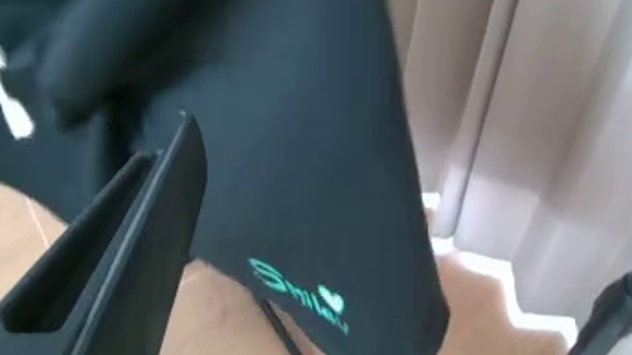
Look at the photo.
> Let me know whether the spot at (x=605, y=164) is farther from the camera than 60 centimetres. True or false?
True
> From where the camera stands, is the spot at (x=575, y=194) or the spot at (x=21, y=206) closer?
The spot at (x=575, y=194)
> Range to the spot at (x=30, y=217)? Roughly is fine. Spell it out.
One hundred thirty-nine centimetres
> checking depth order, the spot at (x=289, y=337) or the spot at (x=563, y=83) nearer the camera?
The spot at (x=563, y=83)
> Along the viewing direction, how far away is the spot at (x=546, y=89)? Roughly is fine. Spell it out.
Ninety-six centimetres
